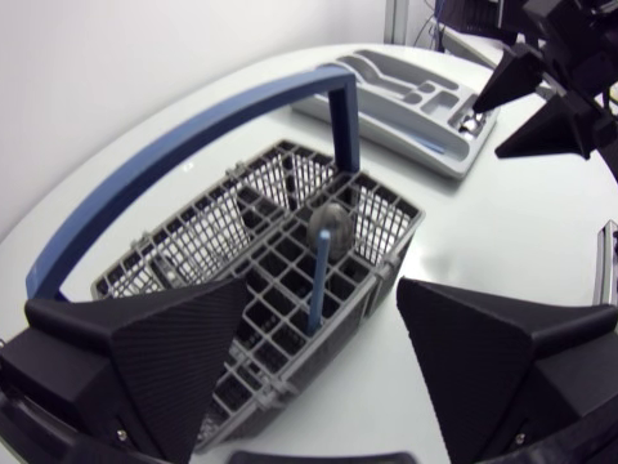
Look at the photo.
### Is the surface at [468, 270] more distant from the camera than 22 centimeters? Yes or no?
yes

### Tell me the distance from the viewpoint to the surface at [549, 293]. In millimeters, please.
260

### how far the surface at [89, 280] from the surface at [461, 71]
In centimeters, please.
93.8

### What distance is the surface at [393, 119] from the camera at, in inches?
17.8

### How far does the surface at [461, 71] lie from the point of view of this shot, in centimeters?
63.5

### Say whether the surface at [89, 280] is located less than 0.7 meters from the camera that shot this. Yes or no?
yes

